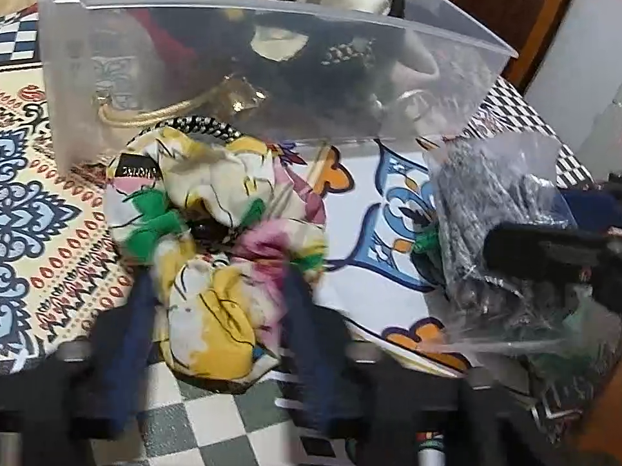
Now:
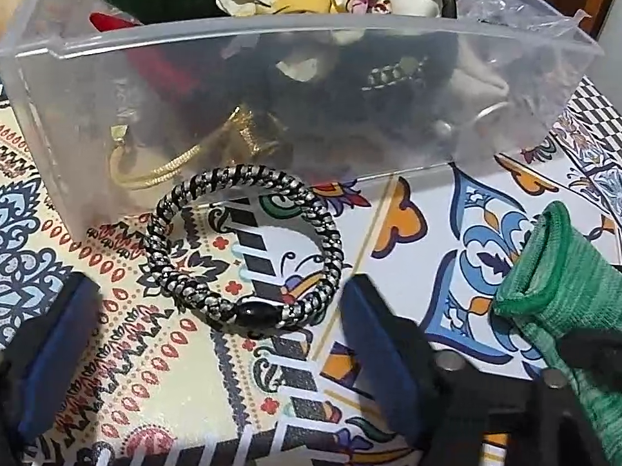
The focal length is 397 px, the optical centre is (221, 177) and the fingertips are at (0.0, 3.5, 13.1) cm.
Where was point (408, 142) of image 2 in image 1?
[337, 121]
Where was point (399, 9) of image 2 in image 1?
[352, 5]
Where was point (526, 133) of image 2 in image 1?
[448, 124]
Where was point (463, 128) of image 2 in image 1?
[390, 110]
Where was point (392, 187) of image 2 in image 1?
[325, 152]
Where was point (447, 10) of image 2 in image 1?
[395, 4]
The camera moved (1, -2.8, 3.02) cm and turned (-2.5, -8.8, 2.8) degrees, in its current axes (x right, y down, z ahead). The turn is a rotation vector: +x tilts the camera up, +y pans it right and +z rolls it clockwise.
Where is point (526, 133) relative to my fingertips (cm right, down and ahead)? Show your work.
In image 1: (448, 124)
Lens distortion: large, but it mostly cancels out here
Corrected for the turn = (448, 124) rotated by (2.5, 8.8, -2.8) degrees = (536, 85)
Shift in y = 85 − 133 = -48 px
Pixels from centre = 85 − 177 = -92 px
Depth = (focal length × move down − pixels from centre × move ahead) / shift = (397 × (-2.8) − (-92) × 3.02) / (-48) = (-1111.6 − (-277.84)) / (-48) = -833.76 / (-48) = 17.4 cm
Right of the camera ≈ 17.3 cm
Down from the camera ≈ -2.4 cm
From the fingertips = (right, down, depth) − fingertips = (17.3, -2.4, 17.4) − (0.0, 3.5, 13.1) = (17.3, -5.9, 4.3) cm
Is that point where the fingertips would close? no
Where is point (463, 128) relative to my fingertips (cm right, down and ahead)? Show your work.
In image 1: (390, 110)
Lens distortion: large, but it mostly cancels out here
Corrected for the turn = (390, 110) rotated by (2.5, 8.8, -2.8) degrees = (465, 75)
Shift in y = 75 − 128 = -53 px
Pixels from centre = 75 − 177 = -102 px
Depth = (focal length × move down − pixels from centre × move ahead) / shift = (397 × (-2.8) − (-102) × 3.02) / (-53) = (-1111.6 − (-308.04)) / (-53) = -803.56 / (-53) = 15.2 cm
Right of the camera ≈ 10.8 cm
Down from the camera ≈ -2.2 cm
From the fingertips = (right, down, depth) − fingertips = (10.8, -2.2, 15.2) − (0.0, 3.5, 13.1) = (10.8, -5.7, 2.1) cm
Is that point where the fingertips would close? no
